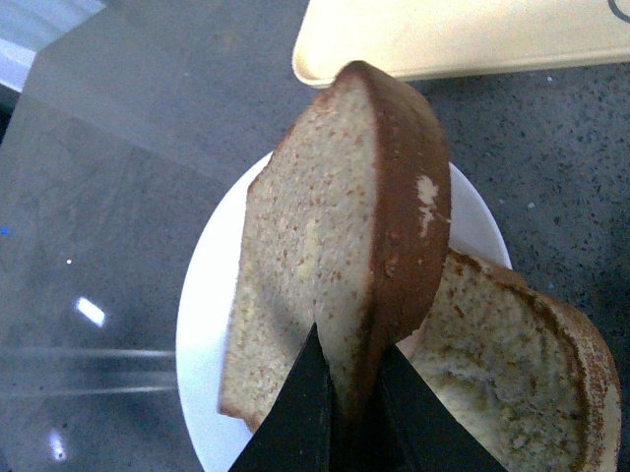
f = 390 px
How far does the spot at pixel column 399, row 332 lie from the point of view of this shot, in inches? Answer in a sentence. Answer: Measured from the camera, the spot at pixel column 399, row 332 is 3.2 in away.
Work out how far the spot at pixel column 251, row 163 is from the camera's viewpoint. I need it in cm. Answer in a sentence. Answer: The spot at pixel column 251, row 163 appears at a camera distance of 31.2 cm.
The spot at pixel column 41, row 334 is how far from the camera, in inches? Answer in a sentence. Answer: The depth of the spot at pixel column 41, row 334 is 19.0 in.
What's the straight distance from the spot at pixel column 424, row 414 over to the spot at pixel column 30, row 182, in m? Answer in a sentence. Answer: The distance of the spot at pixel column 424, row 414 from the spot at pixel column 30, row 182 is about 0.787 m.
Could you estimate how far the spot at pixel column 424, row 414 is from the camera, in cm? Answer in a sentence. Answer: The spot at pixel column 424, row 414 has a depth from the camera of 6.7 cm.
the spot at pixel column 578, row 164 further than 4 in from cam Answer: Yep.
